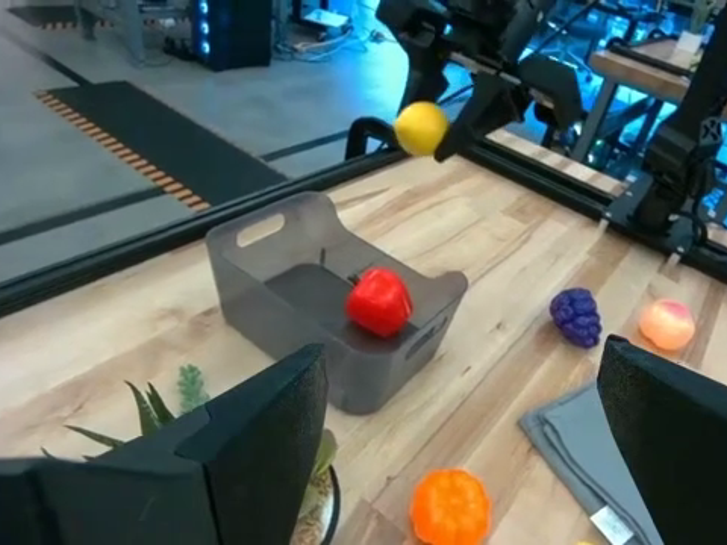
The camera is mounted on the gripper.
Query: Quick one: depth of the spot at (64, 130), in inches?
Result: 106 in
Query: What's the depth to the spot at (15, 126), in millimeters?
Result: 2647 mm
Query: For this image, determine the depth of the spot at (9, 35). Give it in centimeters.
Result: 365 cm
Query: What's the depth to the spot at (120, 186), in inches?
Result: 91 in
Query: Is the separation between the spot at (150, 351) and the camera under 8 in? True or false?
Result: false
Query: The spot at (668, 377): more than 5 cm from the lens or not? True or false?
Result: true
